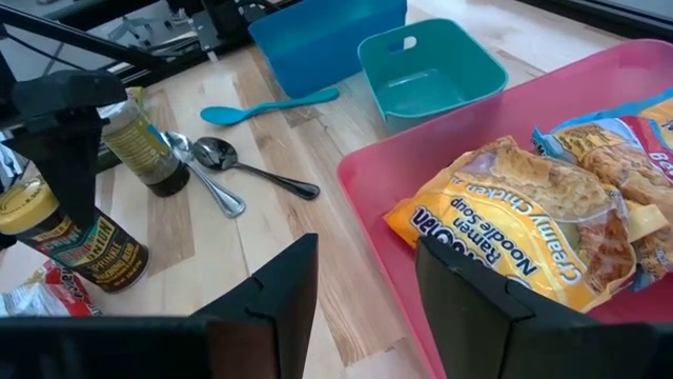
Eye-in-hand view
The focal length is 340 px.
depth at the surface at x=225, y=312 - 6.1 cm
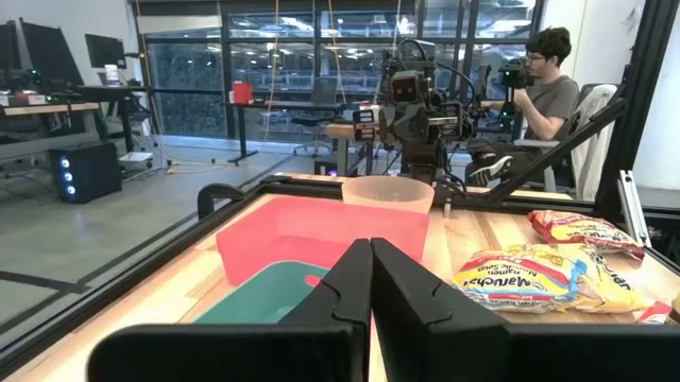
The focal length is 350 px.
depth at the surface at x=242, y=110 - 481.0 cm
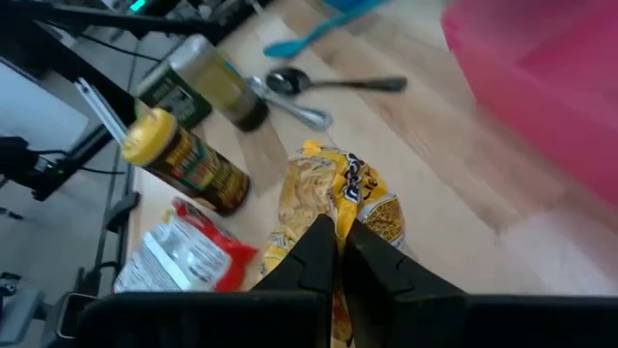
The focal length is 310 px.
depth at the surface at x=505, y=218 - 17.8 cm
